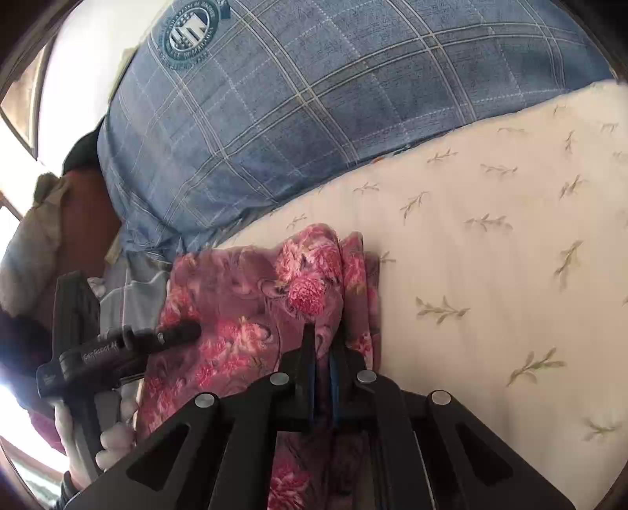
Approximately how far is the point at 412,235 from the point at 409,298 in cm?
3.6

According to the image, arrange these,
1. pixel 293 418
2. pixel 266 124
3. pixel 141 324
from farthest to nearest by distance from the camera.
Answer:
1. pixel 141 324
2. pixel 266 124
3. pixel 293 418

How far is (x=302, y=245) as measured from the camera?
138 millimetres

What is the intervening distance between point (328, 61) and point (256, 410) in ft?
0.94

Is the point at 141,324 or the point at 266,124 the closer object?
the point at 266,124

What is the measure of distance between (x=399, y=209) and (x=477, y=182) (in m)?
0.05

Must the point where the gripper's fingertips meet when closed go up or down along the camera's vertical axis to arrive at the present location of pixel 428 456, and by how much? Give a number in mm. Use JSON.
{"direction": "down", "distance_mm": 22}

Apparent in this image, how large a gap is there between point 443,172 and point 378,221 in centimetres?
5.4

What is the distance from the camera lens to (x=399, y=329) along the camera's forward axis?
0.312 feet

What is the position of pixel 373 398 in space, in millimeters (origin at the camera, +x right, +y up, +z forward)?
(18, -42, 68)

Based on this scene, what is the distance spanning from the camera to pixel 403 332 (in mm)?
93

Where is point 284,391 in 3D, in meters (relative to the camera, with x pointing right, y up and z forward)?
(-0.012, -0.042, 0.074)

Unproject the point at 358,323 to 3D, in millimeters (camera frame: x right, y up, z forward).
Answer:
(18, -25, 104)

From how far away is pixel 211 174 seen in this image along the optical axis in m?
0.33

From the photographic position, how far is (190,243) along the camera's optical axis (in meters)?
0.45

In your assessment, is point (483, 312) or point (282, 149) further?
point (282, 149)

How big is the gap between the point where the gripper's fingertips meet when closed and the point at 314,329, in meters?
0.03

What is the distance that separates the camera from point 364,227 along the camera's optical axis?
0.14m

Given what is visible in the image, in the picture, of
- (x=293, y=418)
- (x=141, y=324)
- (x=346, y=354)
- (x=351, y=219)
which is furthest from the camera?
(x=141, y=324)

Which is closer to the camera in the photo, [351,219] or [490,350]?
[490,350]

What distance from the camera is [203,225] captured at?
0.40m

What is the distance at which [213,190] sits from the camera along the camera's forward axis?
1.134 feet

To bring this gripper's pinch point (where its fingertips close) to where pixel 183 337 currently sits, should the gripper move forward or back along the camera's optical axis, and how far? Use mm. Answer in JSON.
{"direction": "forward", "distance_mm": 28}

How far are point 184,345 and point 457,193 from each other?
0.689 ft

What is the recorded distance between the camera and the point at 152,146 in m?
0.32

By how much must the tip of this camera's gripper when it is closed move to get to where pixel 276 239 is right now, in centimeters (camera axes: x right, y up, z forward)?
(-3.9, 6.1, 8.3)

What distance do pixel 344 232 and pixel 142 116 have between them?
17.30 inches
